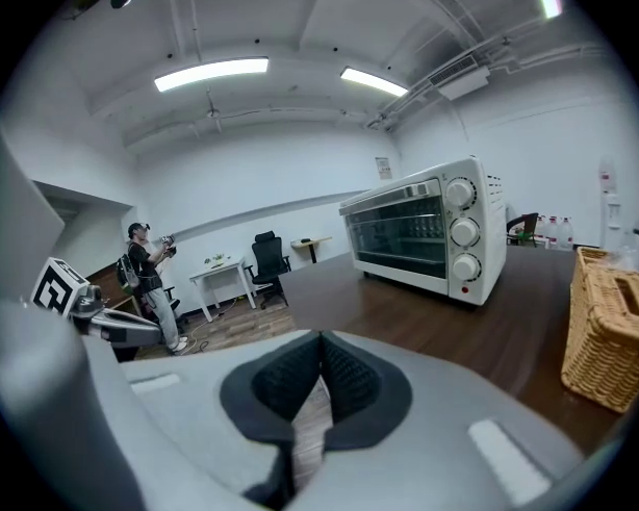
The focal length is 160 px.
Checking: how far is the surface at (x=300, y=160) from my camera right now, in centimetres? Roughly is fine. 268 centimetres, roughly.
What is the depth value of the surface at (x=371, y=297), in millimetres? Estimated at 406 millimetres.
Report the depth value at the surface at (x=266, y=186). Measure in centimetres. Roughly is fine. Somewhere near 254 centimetres.
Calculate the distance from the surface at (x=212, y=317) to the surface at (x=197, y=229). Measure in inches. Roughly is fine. Somewhere around 58 inches.
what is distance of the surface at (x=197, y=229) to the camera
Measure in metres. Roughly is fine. I'd say 2.24 metres.
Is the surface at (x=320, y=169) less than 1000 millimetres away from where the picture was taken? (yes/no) No.
